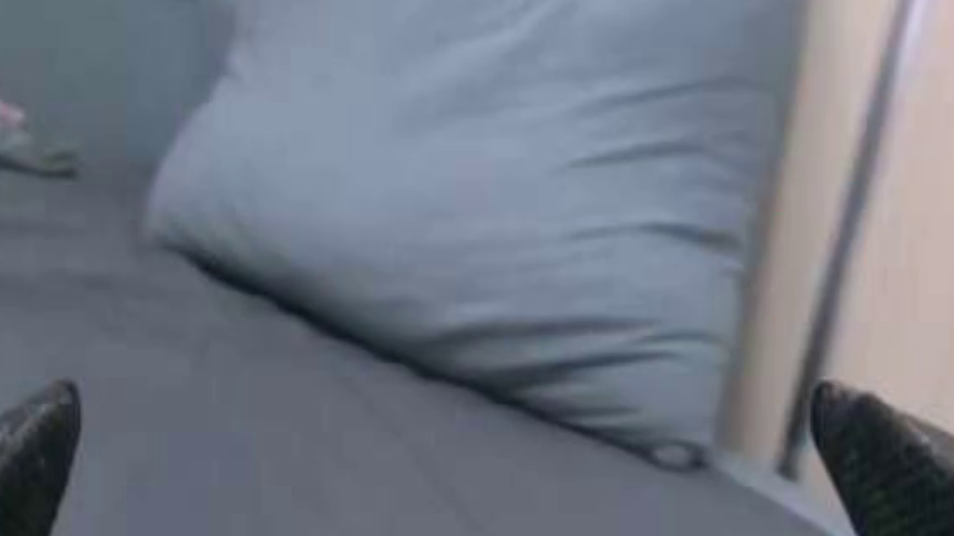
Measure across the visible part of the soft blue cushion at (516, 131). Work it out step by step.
Actual size: about 61.6 cm
Opposite edges: (227, 65), (765, 188)
Apparent size = sqrt((765 - 227)^2 + (188 - 65)^2) = 552 px
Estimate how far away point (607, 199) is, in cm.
78.3
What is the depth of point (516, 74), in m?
0.846
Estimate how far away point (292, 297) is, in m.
0.876
